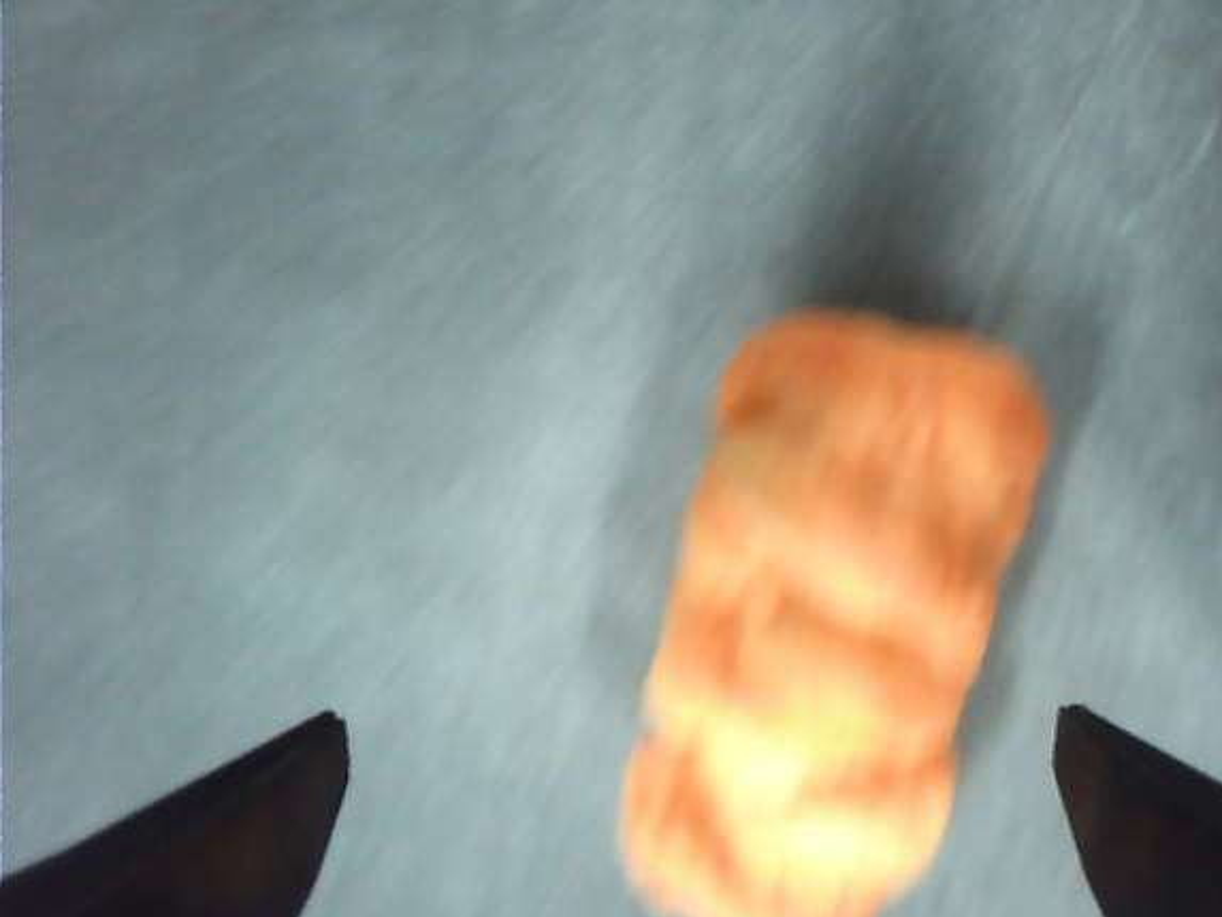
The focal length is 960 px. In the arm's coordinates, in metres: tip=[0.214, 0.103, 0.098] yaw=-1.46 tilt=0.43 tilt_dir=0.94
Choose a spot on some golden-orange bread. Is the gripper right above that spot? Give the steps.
Golden-orange bread: pixel (864, 495)
Spot straight below the gripper: (771, 675)
Error right in the image ≈ 0.012 m
Error up in the image ≈ 0.030 m
Image right, in the arm's axes = (cos(yaw), sin(yaw)) = (cos(-1.46), sin(-1.46)) = (0.111, -0.994)
Image up, in the arm's axes = (-sin(yaw), cos(yaw)) = (0.994, 0.111)
Move = error right × image right + error up × image up = 0.012 × (0.111, -0.994) + 0.030 × (0.994, 0.111) = (0.031, -0.009) m
Goal = tip + move = (0.214, 0.103) + (0.031, -0.009) = (0.245, 0.094) m
Distance to move = √(0.031² + (-0.009)²) = 0.032 m
Lined up (within 0.02 m)? 0.032 ≥ 0.02, so no
